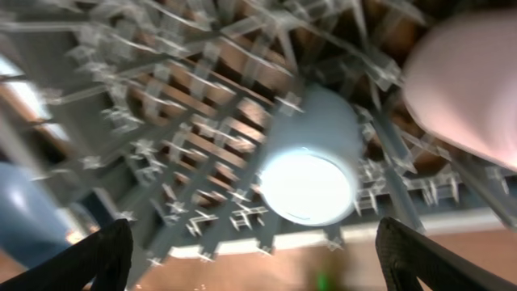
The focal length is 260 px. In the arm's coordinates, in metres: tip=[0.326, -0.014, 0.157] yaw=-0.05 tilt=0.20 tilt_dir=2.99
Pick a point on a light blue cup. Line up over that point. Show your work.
Light blue cup: at (311, 173)
Going straight down, the gripper lands at: (277, 165)
Offset right in the picture: about 0.019 m
Offset up in the picture: about -0.003 m
Picture right, in the arm's axes = (cos(yaw), sin(yaw)) = (cos(-0.05), sin(-0.05)) = (0.999, -0.050)
Picture up, in the arm's axes = (-sin(yaw), cos(yaw)) = (0.050, 0.999)
Move = offset right * picture right + offset up * picture up = 0.019 * (0.999, -0.050) + (-0.003) * (0.050, 0.999) = (0.019, -0.004) m
Target = tip + move = (0.326, -0.014) + (0.019, -0.004) = (0.345, -0.018) m
Distance to move = sqrt(0.019^2 + (-0.004)^2) = 0.019 m
Lined up before moving (within 0.02 m)? 0.019 < 0.02, so yes
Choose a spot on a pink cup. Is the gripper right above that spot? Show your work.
Pink cup: at (464, 90)
Going straight down, the gripper lands at: (277, 165)
Offset right in the picture: about 0.083 m
Offset up in the picture: about 0.046 m
Picture right, in the arm's axes = (cos(yaw), sin(yaw)) = (cos(-0.05), sin(-0.05)) = (0.999, -0.050)
Picture up, in the arm's axes = (-sin(yaw), cos(yaw)) = (0.050, 0.999)
Move = offset right * picture right + offset up * picture up = 0.083 * (0.999, -0.050) + 0.046 * (0.050, 0.999) = (0.085, 0.042) m
Target = tip + move = (0.326, -0.014) + (0.085, 0.042) = (0.411, 0.028) m
Distance to move = sqrt(0.085^2 + 0.042^2) = 0.095 m
Lined up (within 0.02 m)? 0.095 >= 0.02, so no
